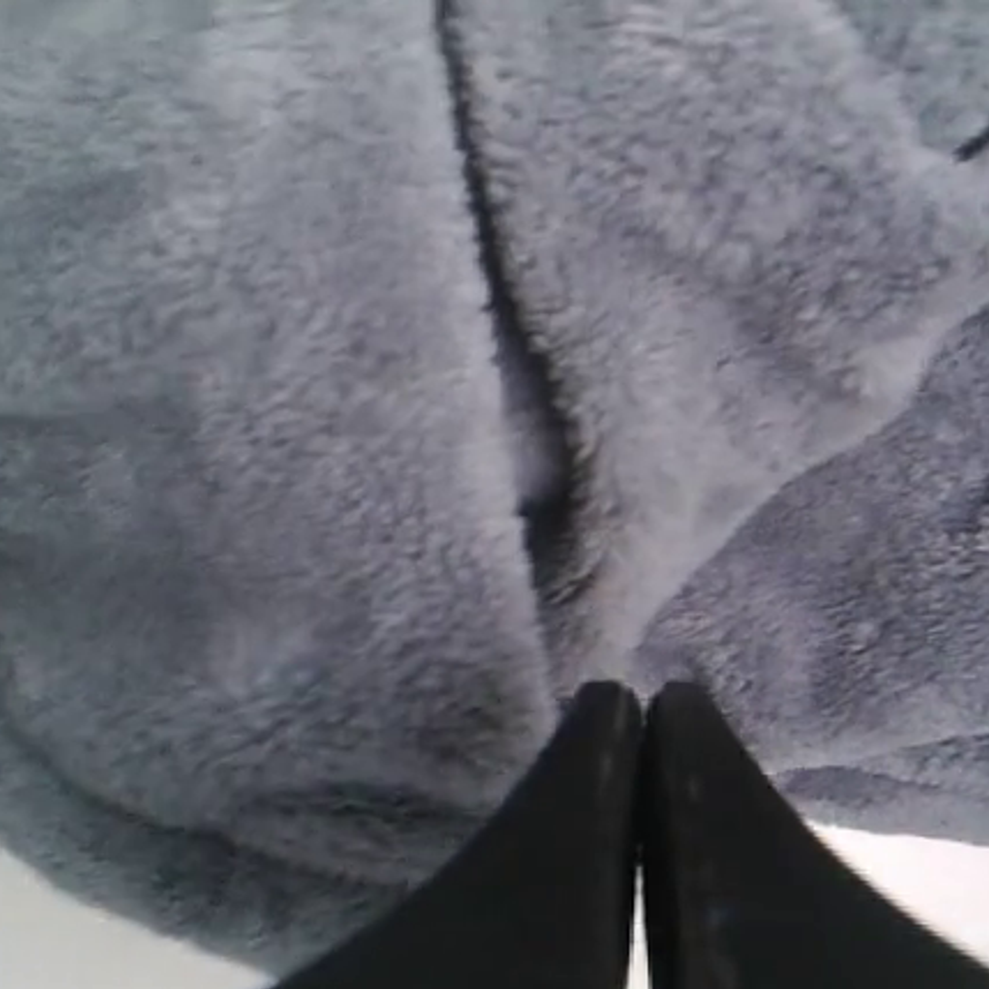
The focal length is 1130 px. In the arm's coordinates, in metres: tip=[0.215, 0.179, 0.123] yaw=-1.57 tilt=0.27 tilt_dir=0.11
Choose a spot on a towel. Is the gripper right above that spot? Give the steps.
Towel: at (655, 372)
Going straight down, the gripper lands at: (641, 656)
Gap right in the picture ≈ 0.000 m
Gap up in the picture ≈ 0.049 m
Picture right, in the arm's axes = (cos(yaw), sin(yaw)) = (cos(-1.57), sin(-1.57)) = (0.001, -1.000)
Picture up, in the arm's axes = (-sin(yaw), cos(yaw)) = (1.000, 0.001)
Move = gap right · picture right + gap up · picture up = 0.000 · (0.001, -1.000) + 0.049 · (1.000, 0.001) = (0.049, 0.000) m
Goal = tip + move = (0.215, 0.179) + (0.049, 0.000) = (0.264, 0.179) m
Length of the move = √(0.049² + 0.000²) = 0.049 m
Lined up (within 0.02 m)? 0.049 ≥ 0.02, so no
